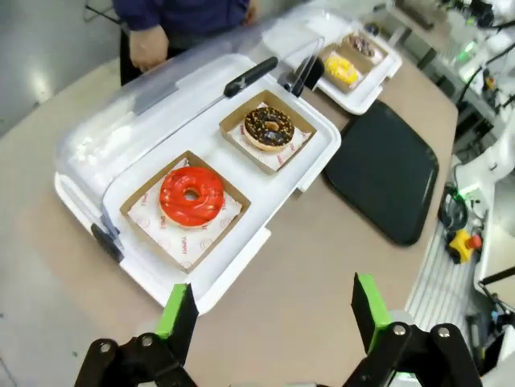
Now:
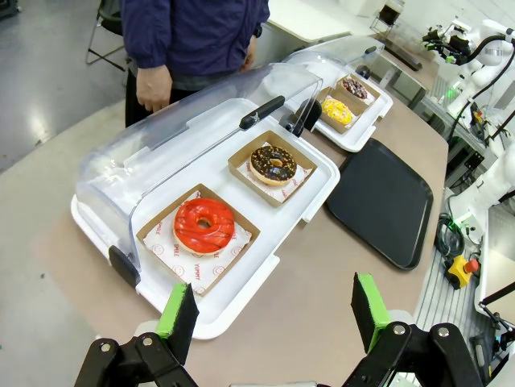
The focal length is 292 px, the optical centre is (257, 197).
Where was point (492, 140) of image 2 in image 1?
[502, 109]
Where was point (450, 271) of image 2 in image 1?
[451, 245]
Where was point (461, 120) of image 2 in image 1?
[472, 85]
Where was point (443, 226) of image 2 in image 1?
[448, 196]
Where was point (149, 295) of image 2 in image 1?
[133, 272]
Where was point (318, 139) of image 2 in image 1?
[320, 100]
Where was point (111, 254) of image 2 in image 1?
[93, 232]
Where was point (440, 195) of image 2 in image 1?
[446, 165]
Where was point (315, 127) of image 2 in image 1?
[317, 86]
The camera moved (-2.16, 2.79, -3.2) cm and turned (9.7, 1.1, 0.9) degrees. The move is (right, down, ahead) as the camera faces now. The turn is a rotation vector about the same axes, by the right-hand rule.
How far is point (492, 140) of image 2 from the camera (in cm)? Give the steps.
Match in image 1: (502, 109)
Lens distortion: too large to triangulate
Estimated depth: about 153.9 cm
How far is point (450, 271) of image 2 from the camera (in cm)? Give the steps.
Match in image 1: (451, 245)
Lens distortion: too large to triangulate
Estimated depth: about 74.7 cm
